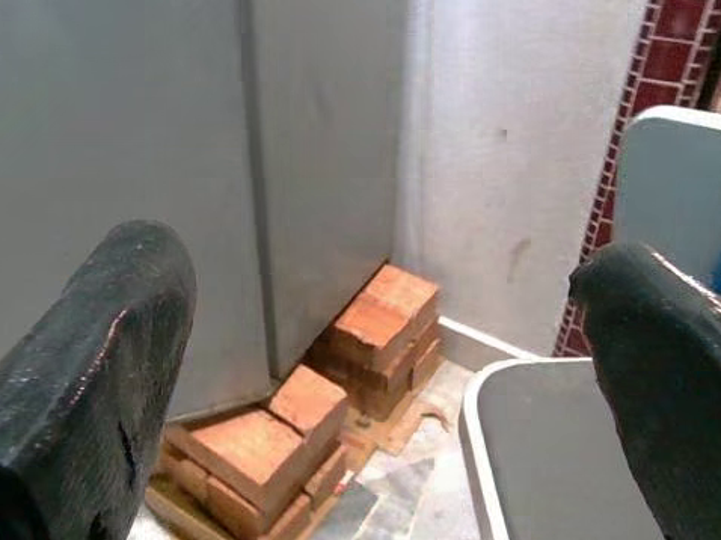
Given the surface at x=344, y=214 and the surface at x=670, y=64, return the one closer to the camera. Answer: surface at x=670, y=64
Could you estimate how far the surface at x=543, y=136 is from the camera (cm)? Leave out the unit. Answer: 89.3
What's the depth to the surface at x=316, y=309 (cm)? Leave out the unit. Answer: 90.6
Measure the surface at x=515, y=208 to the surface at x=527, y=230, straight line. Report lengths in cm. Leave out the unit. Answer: 4.0
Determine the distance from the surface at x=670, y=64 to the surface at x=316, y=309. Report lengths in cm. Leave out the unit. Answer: 56.6
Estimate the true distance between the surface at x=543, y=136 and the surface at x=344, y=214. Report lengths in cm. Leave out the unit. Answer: 31.4
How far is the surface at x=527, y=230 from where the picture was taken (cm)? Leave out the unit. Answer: 97.9
